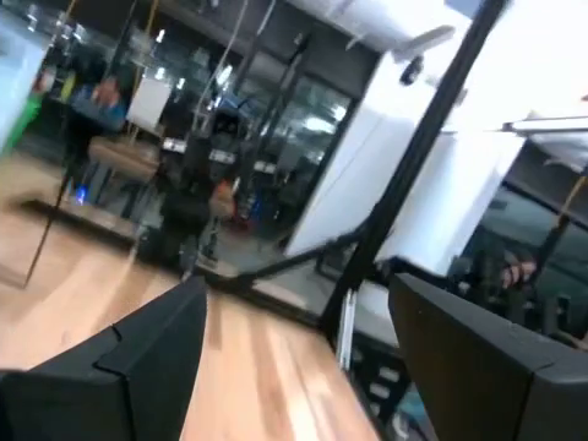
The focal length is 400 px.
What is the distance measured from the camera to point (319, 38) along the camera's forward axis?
508.1 centimetres

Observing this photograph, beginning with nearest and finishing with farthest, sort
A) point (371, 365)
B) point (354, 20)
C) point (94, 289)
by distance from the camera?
point (94, 289) → point (371, 365) → point (354, 20)

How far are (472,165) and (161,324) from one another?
18.336 ft

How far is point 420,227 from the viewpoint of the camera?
5.245 meters

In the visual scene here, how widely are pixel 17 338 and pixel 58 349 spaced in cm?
4.0

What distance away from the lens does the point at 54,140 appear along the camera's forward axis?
414.6cm

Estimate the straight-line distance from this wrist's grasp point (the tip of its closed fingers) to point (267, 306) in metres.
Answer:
0.731

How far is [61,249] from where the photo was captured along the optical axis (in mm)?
618

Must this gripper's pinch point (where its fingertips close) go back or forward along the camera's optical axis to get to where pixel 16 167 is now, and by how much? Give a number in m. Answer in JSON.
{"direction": "forward", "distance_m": 0.289}

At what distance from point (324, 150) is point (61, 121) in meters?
3.125

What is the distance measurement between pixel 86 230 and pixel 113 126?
396.8 cm

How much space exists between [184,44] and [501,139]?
408.8 cm

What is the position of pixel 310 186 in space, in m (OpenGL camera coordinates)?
(0.204, 0.442, -5.275)

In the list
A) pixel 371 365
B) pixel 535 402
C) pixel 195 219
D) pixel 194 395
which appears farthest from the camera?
pixel 371 365

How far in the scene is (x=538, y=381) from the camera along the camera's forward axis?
59 mm

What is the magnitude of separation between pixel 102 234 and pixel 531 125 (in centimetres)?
489.5

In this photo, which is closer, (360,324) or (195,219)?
(195,219)

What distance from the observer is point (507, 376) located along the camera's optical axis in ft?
0.213

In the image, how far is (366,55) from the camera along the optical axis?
17.085ft

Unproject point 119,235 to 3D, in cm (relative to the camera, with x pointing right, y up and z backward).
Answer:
(-34.8, -3.0, -76.2)

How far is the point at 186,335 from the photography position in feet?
0.277

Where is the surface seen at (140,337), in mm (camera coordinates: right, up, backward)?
(-27, -21, -67)

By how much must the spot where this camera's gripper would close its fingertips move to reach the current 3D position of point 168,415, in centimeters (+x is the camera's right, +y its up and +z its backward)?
(-2.5, -1.8, 3.5)

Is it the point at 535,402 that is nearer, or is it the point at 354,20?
the point at 535,402

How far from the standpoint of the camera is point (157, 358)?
0.224ft

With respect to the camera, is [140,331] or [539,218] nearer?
[140,331]

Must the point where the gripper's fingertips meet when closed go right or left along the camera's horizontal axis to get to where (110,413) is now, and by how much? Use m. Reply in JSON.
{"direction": "left", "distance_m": 0.026}
